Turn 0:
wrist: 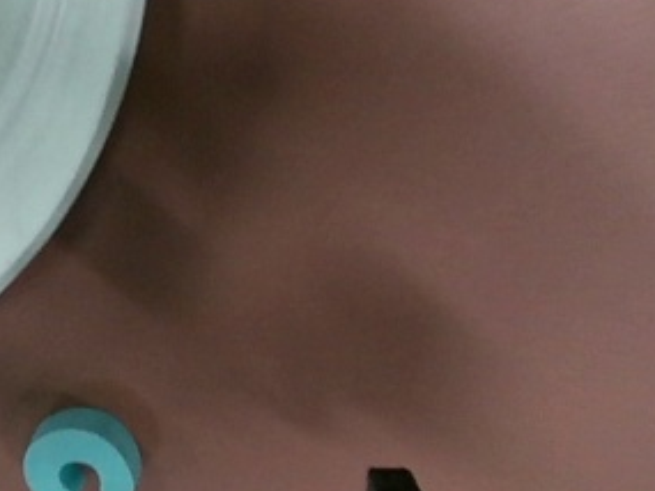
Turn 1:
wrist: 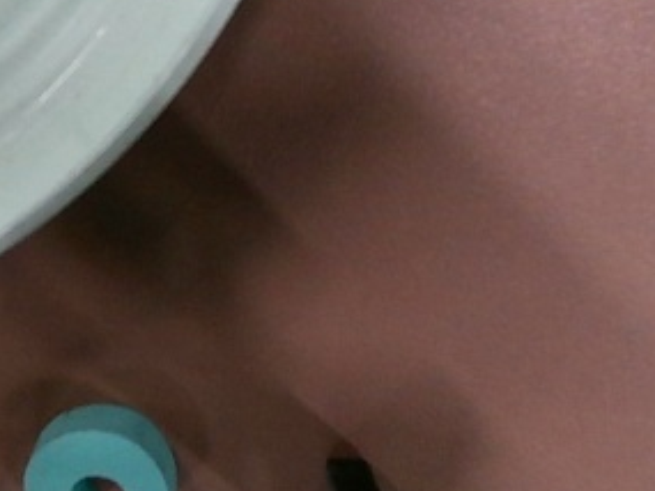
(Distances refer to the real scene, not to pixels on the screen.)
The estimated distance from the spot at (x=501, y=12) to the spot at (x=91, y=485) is 10 cm.
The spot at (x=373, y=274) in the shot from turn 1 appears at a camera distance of 14 cm.
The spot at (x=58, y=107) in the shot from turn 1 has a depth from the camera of 11 cm.
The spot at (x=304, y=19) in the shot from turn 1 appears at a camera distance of 13 cm.
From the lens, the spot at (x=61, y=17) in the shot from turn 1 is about 11 cm away.
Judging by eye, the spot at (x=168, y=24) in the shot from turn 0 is 16 cm from the camera.
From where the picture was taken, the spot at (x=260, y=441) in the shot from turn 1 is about 15 cm away.
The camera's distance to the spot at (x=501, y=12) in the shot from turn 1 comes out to 13 cm.
